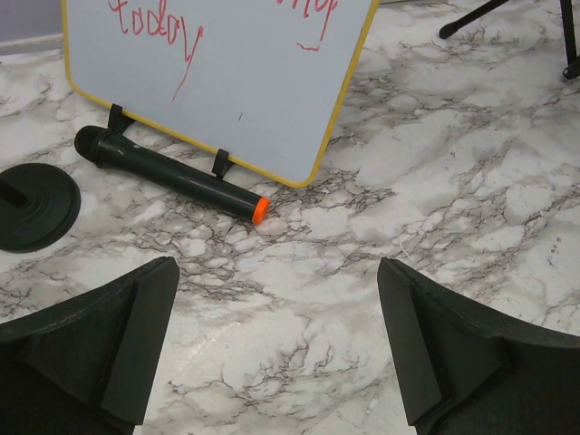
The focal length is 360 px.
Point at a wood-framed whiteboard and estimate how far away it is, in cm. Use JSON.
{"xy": [245, 77], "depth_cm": 38.1}
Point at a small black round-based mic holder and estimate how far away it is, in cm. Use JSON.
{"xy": [39, 194], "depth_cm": 41.2}
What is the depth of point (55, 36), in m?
0.526
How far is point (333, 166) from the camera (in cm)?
46.3
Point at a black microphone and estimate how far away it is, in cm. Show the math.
Pixel: (103, 147)
Edges: (76, 135), (263, 217)
Apparent span = √((263 − 76)² + (217 − 135)²) = 204 px
Actual span ≈ 23.9 cm
Distance from the camera = focal length × actual span ÷ apparent span = 360 × 23.9 ÷ 204 = 42.2 cm
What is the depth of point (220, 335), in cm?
38.0
